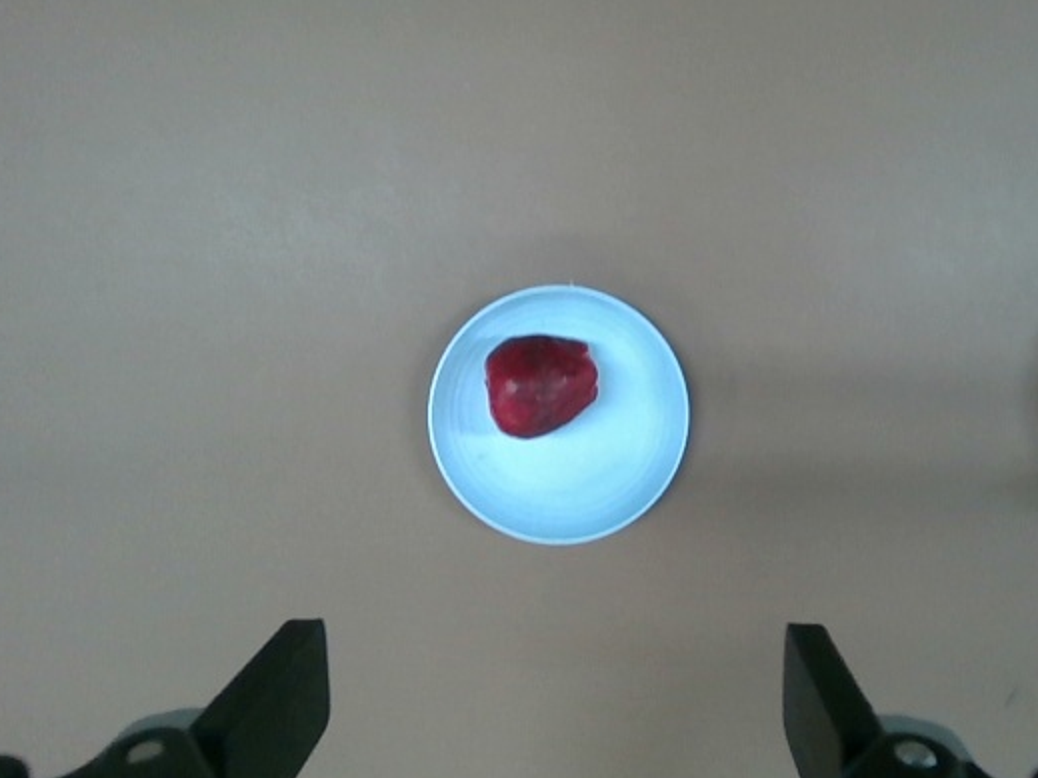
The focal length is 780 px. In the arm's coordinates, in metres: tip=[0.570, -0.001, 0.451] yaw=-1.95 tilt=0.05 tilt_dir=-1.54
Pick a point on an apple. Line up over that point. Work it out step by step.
Apple: at (541, 385)
Where the gripper would land: (564, 426)
Offset right in the image ≈ -0.016 m
Offset up in the image ≈ 0.031 m
Image right, in the arm's axes = (cos(yaw), sin(yaw)) = (cos(-1.95), sin(-1.95)) = (-0.370, -0.929)
Image up, in the arm's axes = (-sin(yaw), cos(yaw)) = (0.929, -0.370)
Move = offset right · image right + offset up · image up = -0.016 · (-0.370, -0.929) + 0.031 · (0.929, -0.370) = (0.035, 0.003) m
New position = tip + move = (0.570, -0.001) + (0.035, 0.003) = (0.605, 0.002) m
Length of the move = √(0.035² + 0.003²) = 0.035 m
Lined up to begin with (within 0.02 m)? 0.035 ≥ 0.02, so no
